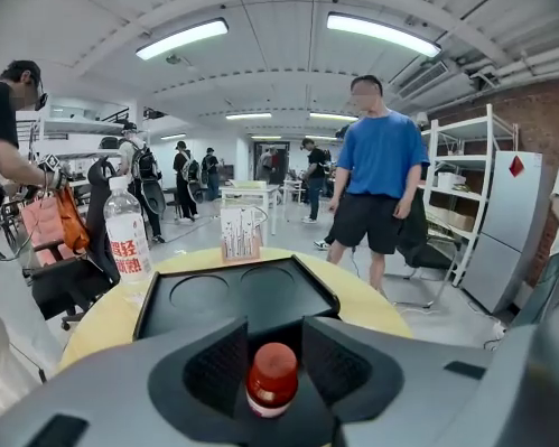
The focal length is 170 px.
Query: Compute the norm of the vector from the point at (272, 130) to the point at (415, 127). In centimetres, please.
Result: Roughly 489.6 cm.
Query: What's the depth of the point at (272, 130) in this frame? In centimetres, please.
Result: Its depth is about 498.0 cm.
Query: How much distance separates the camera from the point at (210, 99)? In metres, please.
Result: Approximately 3.554 m.
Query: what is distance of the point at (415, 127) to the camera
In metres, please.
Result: Around 0.798 m.
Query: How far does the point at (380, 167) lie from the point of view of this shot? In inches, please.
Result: About 36.7 in from the camera.
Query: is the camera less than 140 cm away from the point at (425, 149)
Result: Yes
